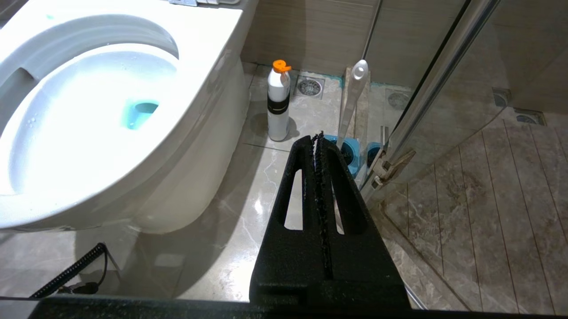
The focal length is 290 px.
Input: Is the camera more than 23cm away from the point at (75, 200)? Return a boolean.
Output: True
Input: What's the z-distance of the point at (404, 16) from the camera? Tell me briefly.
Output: 79.5cm from the camera.
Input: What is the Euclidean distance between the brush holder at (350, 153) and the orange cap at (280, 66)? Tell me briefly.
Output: Just about 26.3cm.
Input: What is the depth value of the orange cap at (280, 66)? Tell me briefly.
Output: 67.7cm from the camera.
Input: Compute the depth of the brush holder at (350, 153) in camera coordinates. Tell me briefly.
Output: 67.3cm.
